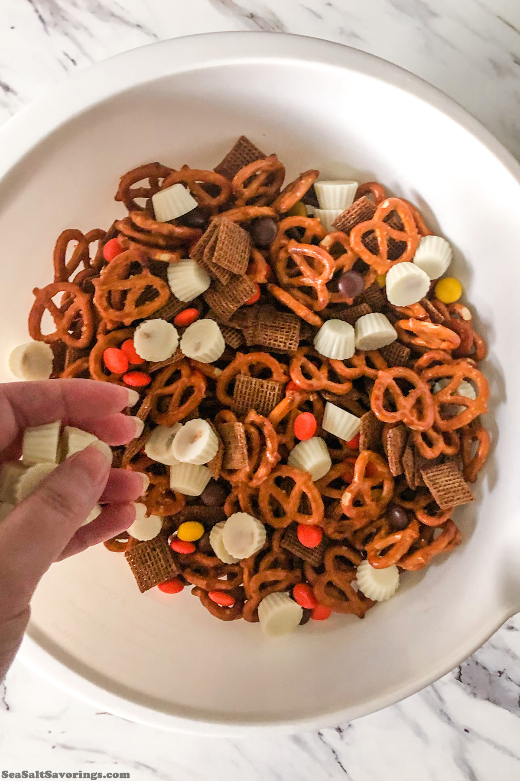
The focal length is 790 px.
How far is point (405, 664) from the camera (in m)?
0.357
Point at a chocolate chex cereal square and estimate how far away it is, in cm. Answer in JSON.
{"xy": [232, 247], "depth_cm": 37.7}
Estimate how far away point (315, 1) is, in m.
0.409
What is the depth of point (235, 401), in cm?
39.6
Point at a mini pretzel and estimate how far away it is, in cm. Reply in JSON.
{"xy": [367, 489], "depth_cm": 38.9}
